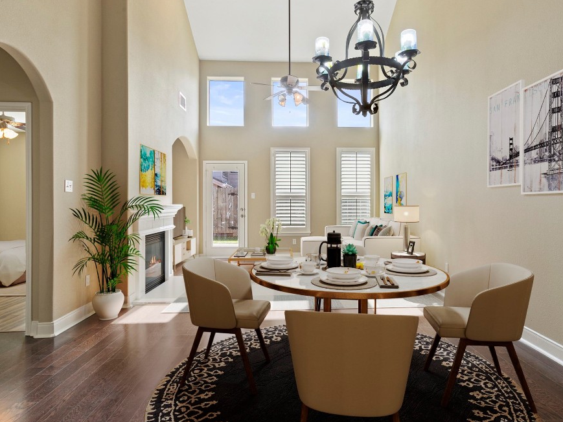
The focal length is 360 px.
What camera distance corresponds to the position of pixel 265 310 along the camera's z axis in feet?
8.34

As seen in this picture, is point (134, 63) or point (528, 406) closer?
point (528, 406)

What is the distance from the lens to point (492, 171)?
11.5ft

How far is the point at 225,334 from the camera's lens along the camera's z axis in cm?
342

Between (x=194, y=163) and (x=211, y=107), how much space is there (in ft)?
4.50

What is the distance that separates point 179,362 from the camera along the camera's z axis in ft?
9.33

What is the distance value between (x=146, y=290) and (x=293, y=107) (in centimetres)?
519

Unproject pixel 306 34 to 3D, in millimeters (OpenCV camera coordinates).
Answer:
(549, -3720, 7505)

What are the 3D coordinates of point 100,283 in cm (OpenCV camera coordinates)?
(-196, 79, 414)

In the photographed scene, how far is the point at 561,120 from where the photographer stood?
258 centimetres

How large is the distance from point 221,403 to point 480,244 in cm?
302

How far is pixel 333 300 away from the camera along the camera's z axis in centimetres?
464

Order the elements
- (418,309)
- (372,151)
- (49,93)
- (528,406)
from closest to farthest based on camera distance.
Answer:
(528,406) → (49,93) → (418,309) → (372,151)

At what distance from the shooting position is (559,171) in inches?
102

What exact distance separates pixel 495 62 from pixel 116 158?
14.0 ft

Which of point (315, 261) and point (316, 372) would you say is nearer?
point (316, 372)

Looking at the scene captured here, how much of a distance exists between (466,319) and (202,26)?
7473 millimetres

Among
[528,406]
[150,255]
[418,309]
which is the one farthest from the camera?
[150,255]

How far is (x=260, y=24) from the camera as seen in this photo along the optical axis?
735 cm

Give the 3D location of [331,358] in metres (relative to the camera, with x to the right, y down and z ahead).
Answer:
(0.21, 0.60, 1.47)

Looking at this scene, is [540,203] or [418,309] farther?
[418,309]

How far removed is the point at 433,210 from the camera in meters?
5.02

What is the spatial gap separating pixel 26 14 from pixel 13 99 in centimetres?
80
